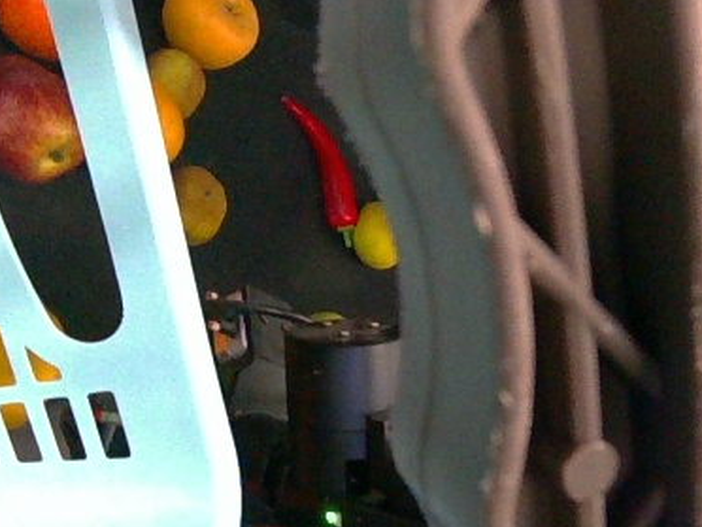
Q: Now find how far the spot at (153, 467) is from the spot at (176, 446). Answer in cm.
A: Approximately 1.2 centimeters
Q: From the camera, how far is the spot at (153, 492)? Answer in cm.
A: Approximately 25.1 centimeters
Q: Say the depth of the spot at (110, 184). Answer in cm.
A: Approximately 22.6 centimeters
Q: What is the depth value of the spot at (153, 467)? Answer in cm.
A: Approximately 25.0 centimeters
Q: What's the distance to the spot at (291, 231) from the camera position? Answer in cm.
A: Approximately 73.2 centimeters
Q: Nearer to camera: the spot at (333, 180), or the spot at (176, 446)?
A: The spot at (176, 446)
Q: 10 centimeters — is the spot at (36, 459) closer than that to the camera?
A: No
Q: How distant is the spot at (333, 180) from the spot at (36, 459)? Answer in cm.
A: Approximately 53.3 centimeters
